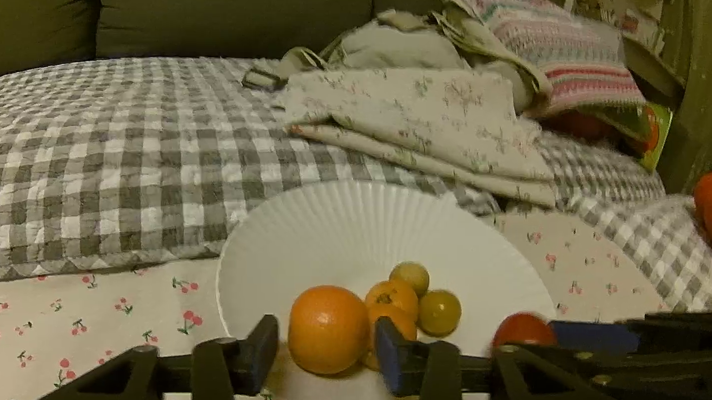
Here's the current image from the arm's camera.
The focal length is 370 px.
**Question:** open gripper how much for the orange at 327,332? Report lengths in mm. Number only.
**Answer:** 32

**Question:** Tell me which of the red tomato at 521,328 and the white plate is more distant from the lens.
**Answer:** white plate

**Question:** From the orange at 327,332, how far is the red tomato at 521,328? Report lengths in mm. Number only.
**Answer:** 99

